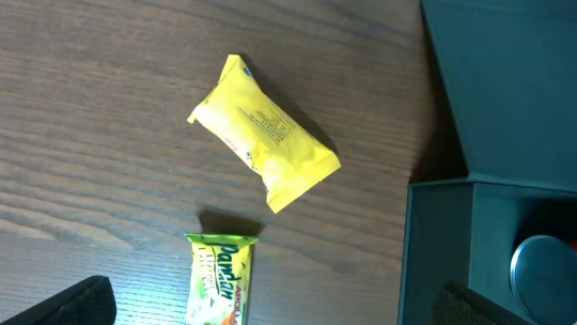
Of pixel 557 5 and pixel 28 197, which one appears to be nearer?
pixel 28 197

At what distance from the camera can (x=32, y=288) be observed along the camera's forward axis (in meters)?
0.253

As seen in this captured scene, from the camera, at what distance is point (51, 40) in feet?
0.890

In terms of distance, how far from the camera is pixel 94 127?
270mm

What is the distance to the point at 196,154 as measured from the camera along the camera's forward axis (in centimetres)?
27.8

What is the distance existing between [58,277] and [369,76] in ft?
0.985

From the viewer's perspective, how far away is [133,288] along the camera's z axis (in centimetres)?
26.3

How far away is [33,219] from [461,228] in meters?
0.314

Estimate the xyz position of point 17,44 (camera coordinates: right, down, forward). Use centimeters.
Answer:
(-21.7, -9.5, 26.7)

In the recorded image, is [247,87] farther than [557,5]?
No

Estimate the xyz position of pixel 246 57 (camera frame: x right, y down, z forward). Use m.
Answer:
(-0.036, -0.088, 0.291)

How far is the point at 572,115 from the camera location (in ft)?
0.870

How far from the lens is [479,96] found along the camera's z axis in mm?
257

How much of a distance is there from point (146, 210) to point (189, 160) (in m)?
0.052

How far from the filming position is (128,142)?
0.272 metres

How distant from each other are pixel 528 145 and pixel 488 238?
91mm

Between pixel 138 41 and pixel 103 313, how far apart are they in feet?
0.818

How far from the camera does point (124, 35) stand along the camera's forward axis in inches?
10.99

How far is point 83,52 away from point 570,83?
0.390 meters

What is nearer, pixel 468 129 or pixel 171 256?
pixel 468 129

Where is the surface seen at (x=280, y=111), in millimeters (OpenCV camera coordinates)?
(-6, -37, 259)

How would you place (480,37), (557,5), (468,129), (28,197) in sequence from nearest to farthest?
1. (468,129)
2. (28,197)
3. (480,37)
4. (557,5)

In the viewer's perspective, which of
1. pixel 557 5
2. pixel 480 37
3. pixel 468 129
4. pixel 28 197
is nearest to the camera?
pixel 468 129
